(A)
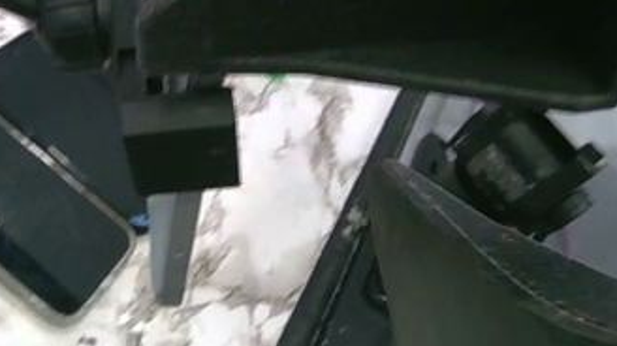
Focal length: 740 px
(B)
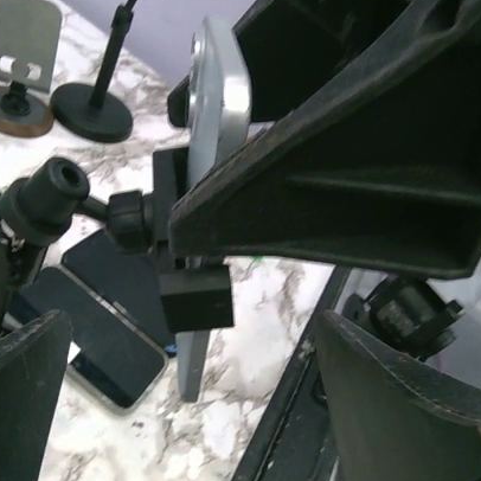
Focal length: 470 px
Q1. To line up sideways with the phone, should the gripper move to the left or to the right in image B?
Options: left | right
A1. left

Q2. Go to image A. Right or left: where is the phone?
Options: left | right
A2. left

